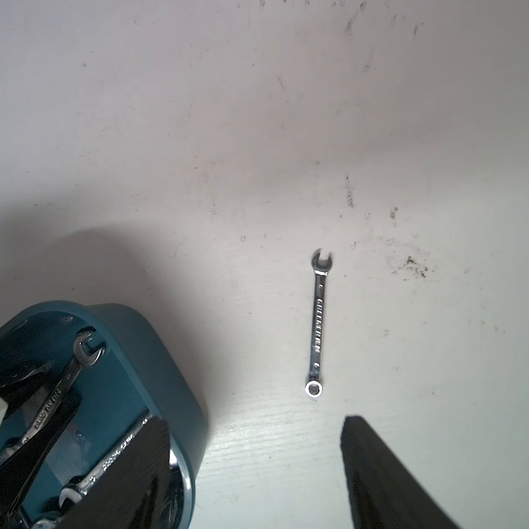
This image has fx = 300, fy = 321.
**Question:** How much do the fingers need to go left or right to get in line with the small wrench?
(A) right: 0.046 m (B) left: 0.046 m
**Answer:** (A) right: 0.046 m

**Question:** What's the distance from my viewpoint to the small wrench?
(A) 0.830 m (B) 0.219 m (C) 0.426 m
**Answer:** (B) 0.219 m

